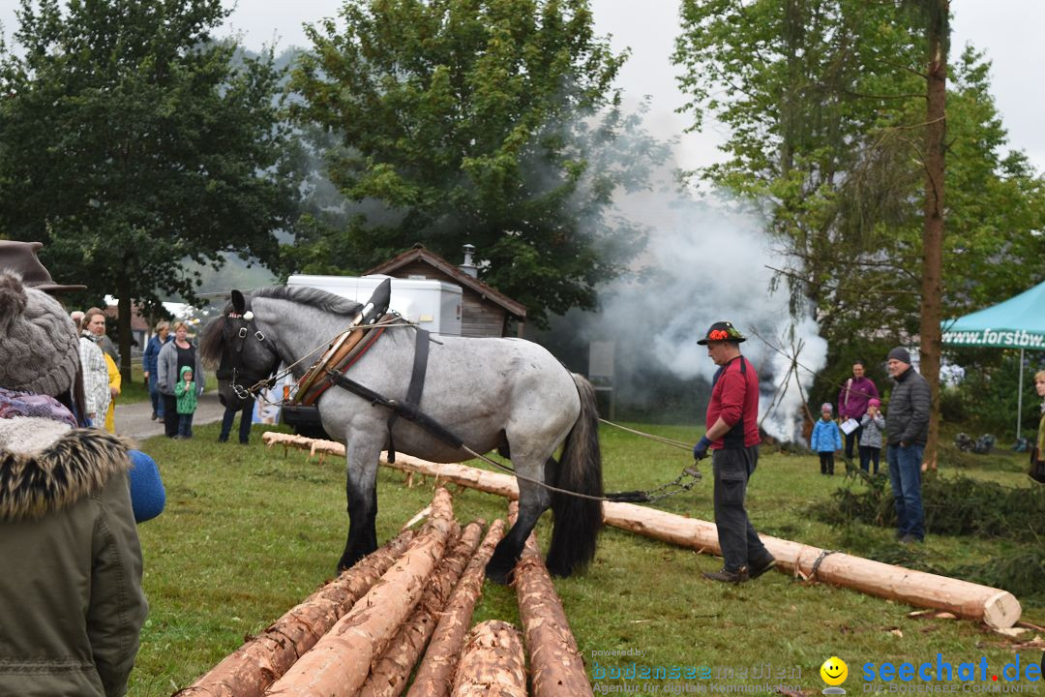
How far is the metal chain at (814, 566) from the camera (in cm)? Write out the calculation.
Opposite edges: (793, 575), (837, 551)
Physical span ≈ 37.8 cm
Span in pixels = √((837 − 793)² + (575 − 551)²) = 50 px
Focal length ≈ 990 px
Distance from the camera = focal length × physical span ÷ span in pixels = 990 × 37.8 ÷ 50 = 748.4 cm
